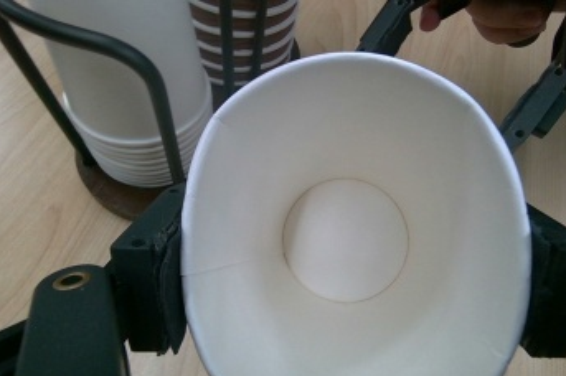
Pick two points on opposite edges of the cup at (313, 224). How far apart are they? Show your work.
Actual size ≈ 6.9 cm
Edges: (182, 224), (528, 224)
Size in pixels = 528 - 182 = 346 px
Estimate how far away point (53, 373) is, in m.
0.05
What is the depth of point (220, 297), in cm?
8.1
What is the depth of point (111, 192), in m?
0.21
